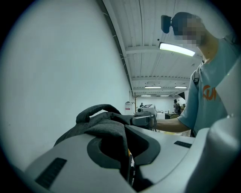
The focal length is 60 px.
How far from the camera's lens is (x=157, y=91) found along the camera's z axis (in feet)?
14.239

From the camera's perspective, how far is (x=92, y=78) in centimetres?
52.6

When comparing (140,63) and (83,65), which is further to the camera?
(140,63)

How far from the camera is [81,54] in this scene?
0.367 metres

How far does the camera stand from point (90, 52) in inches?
18.17

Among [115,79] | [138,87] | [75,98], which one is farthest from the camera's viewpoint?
[138,87]

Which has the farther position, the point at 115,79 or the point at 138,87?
the point at 138,87

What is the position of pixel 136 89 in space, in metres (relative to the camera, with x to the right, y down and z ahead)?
(1.147, -0.525, 4.244)

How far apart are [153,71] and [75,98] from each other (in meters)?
3.166

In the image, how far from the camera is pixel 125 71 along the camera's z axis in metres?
2.611

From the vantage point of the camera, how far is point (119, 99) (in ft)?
4.647

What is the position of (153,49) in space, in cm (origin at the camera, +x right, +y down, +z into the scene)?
(93.2, -134.2, 123.4)

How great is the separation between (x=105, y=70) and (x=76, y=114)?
685mm

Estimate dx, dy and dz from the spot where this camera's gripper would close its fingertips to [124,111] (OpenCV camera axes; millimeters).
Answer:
(93, 475, 1792)

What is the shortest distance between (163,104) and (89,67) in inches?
236.60

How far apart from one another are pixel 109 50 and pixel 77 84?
97.5 centimetres

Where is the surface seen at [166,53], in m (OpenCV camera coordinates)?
(1.391, -1.330, 1.216)

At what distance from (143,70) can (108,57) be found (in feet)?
7.013

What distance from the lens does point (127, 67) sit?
84.93 inches

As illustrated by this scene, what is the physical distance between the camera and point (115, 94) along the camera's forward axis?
118.1cm

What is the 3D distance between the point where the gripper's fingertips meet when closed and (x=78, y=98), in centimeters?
42.3

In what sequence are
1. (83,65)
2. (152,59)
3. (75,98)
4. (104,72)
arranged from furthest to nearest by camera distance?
(152,59) > (104,72) > (83,65) > (75,98)

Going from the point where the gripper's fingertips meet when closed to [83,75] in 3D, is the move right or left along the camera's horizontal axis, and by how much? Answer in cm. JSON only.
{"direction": "left", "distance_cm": 33.1}

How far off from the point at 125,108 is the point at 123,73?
4.415 ft

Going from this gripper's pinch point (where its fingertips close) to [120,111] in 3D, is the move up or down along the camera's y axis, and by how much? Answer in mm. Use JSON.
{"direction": "down", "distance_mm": 353}

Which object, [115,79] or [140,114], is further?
[115,79]

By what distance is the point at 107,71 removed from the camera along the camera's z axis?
0.852 metres
